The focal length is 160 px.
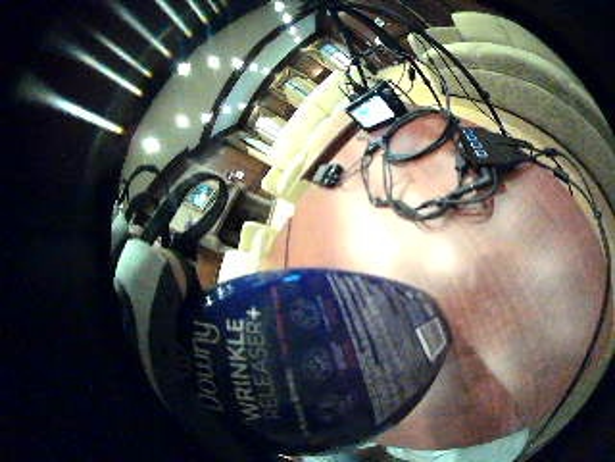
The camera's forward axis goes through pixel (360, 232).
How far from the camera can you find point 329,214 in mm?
365

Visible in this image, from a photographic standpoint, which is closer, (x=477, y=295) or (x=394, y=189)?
(x=477, y=295)

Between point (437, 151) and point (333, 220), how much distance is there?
0.251m

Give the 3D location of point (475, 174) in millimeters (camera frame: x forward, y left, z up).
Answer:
(163, -153, 78)

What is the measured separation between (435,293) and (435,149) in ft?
0.745

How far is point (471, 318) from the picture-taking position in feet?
0.380

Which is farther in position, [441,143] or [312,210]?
[312,210]

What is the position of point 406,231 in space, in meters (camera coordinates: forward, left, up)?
(0.210, -0.063, 0.001)

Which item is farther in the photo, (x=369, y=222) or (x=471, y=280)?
(x=369, y=222)

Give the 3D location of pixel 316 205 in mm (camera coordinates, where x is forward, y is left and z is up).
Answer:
(440, 128, 81)

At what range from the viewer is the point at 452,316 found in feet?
0.430

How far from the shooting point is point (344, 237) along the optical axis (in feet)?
0.968

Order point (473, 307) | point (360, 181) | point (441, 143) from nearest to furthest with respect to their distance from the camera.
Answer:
1. point (473, 307)
2. point (441, 143)
3. point (360, 181)

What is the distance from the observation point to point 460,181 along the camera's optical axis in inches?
6.78

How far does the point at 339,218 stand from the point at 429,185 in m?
0.194

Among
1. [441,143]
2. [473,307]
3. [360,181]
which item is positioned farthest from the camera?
[360,181]

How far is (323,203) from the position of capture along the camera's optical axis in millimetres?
411

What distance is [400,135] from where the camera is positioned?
296 mm

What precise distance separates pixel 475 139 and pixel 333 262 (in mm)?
308

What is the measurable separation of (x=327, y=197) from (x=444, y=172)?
11.69 inches

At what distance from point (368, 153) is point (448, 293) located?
1.087 ft

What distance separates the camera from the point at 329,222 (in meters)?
0.353

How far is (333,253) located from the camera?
11.88 inches
